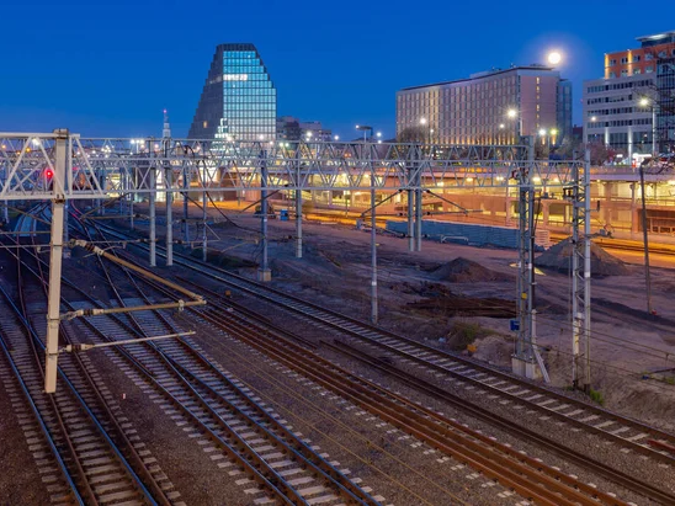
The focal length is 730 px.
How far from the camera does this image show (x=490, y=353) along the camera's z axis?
70.2ft

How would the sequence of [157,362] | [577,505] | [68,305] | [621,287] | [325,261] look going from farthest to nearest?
[325,261] → [621,287] → [68,305] → [157,362] → [577,505]

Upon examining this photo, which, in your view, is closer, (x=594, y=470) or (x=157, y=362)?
(x=594, y=470)

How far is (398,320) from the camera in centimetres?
2572

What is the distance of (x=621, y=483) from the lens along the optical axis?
40.3ft

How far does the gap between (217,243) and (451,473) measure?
144 feet

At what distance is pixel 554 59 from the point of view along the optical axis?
25.1 m

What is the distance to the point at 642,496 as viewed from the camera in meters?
11.9

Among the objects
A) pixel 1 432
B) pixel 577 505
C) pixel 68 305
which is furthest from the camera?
pixel 68 305

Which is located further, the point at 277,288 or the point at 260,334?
the point at 277,288

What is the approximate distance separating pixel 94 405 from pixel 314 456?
240 inches

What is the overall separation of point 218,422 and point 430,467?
15.7ft

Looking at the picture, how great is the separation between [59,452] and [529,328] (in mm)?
11709

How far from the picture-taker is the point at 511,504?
11645mm

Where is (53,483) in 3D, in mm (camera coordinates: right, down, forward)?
(-4910, 3984, 12552)

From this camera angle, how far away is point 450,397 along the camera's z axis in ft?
54.8

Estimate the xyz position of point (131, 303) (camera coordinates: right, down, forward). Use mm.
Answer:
(-8372, 2050, 29501)

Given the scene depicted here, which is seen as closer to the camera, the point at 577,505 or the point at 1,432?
the point at 577,505

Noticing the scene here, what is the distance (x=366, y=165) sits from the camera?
23736 mm

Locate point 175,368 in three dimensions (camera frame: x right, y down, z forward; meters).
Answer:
(-4.29, 3.06, 19.25)

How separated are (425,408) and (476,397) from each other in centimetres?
163

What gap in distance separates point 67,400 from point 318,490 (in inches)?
303

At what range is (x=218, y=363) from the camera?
20.1 metres
